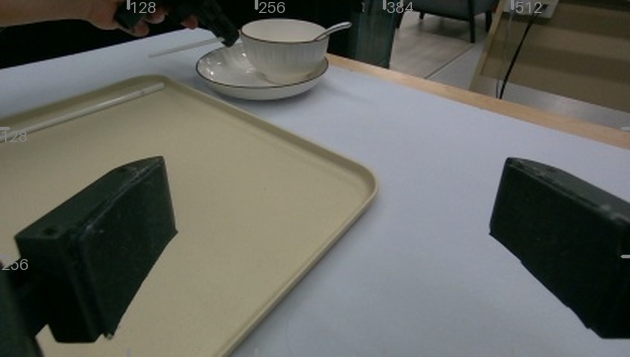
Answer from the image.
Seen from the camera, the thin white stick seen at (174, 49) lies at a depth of 571 millimeters.
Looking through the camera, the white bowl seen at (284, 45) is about 384 millimeters away.
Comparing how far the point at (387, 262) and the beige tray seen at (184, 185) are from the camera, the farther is the beige tray seen at (184, 185).
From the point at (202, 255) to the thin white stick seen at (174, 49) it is 474 millimeters.
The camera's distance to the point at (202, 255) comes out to 231 millimeters.
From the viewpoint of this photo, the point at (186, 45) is 587 millimeters away.
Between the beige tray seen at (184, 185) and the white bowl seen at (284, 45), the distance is 207 millimeters.
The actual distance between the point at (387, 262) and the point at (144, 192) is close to 189 millimeters.
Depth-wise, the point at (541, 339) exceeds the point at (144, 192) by 113 millimeters.
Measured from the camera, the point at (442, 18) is 3504 millimeters away.
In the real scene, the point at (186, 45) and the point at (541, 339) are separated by 638 millimeters, point to point.
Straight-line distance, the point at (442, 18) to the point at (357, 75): 3642 millimeters.
